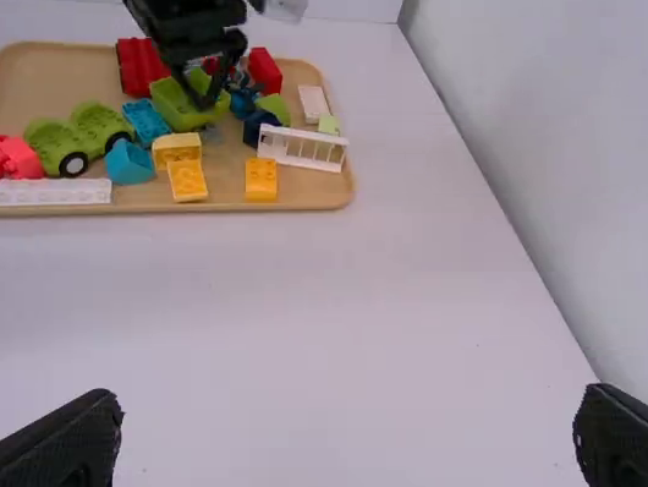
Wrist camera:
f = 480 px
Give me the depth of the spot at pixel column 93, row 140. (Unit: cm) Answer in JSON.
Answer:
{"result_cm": 48.3}
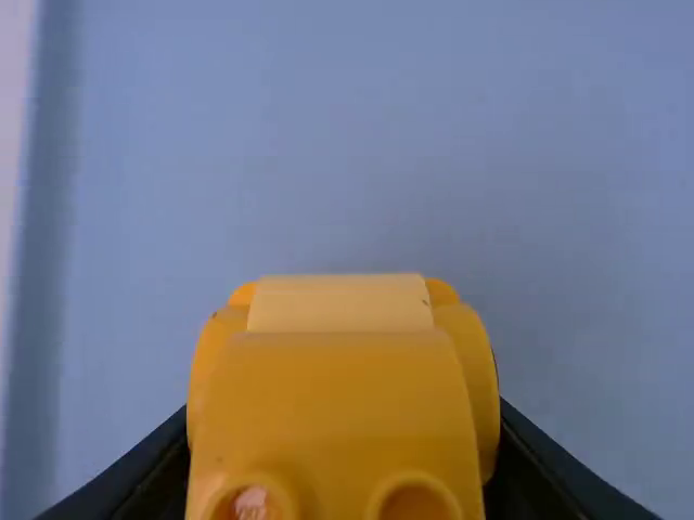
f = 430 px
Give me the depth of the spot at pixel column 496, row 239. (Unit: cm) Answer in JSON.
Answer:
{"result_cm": 14.3}
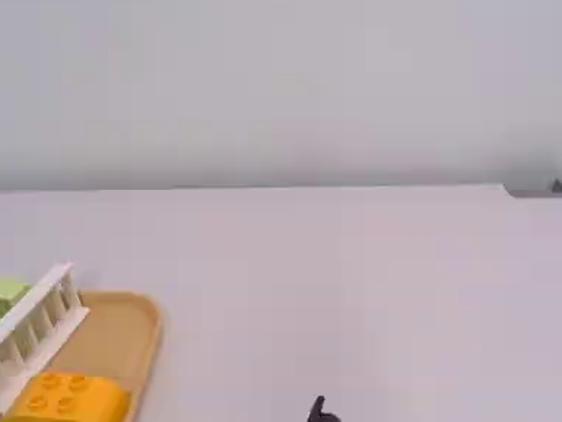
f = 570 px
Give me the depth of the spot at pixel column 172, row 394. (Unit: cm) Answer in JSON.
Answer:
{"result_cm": 34.0}
